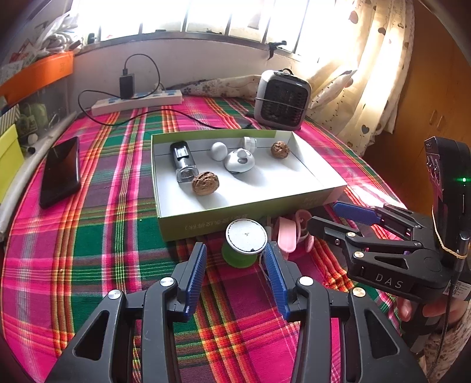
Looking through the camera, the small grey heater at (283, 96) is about 33 cm away.
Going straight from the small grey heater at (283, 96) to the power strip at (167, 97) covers 28 cm.
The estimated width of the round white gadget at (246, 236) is 3 cm.
